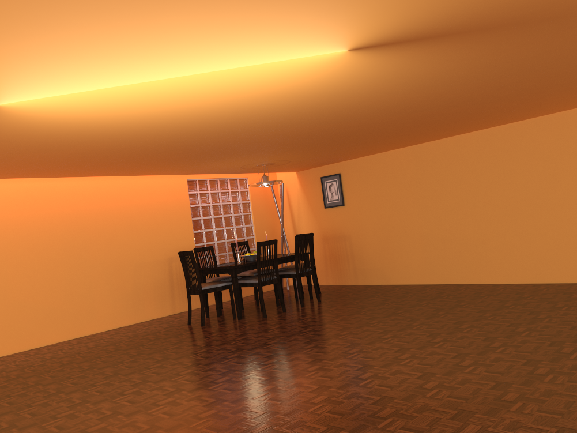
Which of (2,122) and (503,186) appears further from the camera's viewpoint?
(503,186)

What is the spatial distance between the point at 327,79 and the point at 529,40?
1.05 m

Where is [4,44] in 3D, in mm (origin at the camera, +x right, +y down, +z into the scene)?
(-1031, -624, 1854)

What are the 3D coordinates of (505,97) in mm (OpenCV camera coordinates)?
(1700, -933, 4004)

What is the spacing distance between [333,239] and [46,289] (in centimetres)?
374

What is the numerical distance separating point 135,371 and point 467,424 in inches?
99.1

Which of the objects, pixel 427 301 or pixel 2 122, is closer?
pixel 2 122

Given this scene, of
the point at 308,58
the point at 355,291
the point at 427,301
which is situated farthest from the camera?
the point at 355,291

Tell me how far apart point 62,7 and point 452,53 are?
1.90 m

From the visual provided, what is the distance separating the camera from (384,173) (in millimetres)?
6600

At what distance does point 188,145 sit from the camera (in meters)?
4.35

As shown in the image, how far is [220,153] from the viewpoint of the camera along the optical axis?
500cm

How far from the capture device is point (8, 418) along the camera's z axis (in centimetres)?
304

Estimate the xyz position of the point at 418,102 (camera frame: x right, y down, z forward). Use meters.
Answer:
(0.96, -0.84, 3.78)

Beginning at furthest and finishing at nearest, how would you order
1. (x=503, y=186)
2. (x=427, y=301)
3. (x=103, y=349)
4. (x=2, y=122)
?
(x=503, y=186) → (x=427, y=301) → (x=103, y=349) → (x=2, y=122)

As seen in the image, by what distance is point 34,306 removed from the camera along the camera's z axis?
532cm

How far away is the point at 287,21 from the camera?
6.46 ft

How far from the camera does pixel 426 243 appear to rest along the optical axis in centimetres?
625

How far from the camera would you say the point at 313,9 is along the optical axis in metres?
1.89

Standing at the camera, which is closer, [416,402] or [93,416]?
[416,402]

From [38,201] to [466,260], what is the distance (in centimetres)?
479

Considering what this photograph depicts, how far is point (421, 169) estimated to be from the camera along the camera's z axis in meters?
6.22

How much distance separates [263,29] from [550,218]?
432cm
